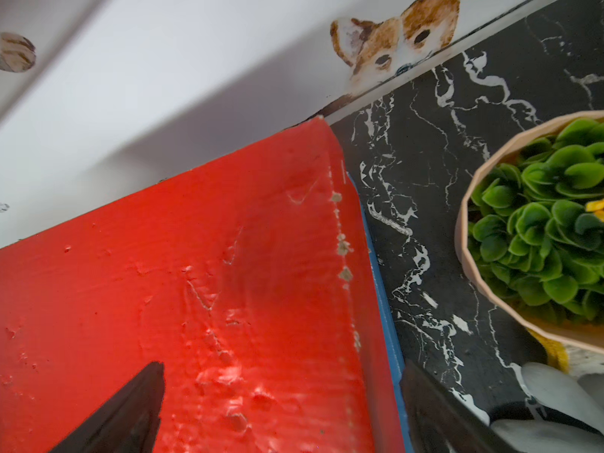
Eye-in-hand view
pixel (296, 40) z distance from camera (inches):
11.3
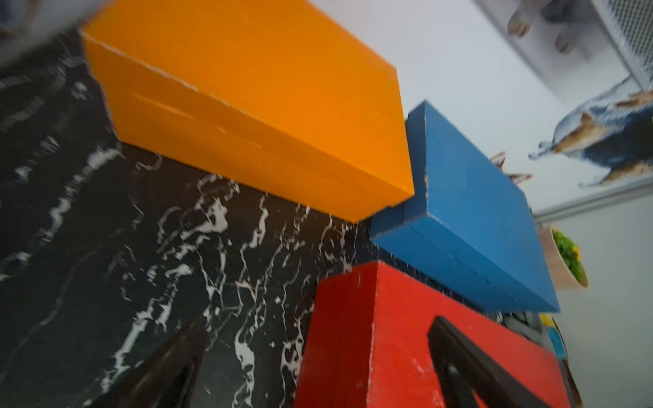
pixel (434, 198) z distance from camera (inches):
12.2
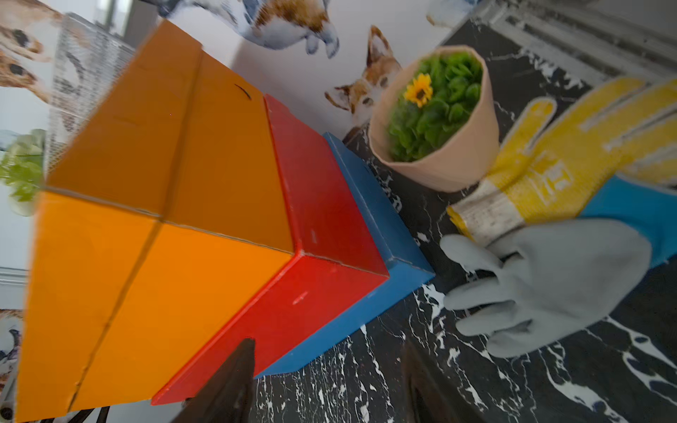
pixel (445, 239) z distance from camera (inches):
11.3
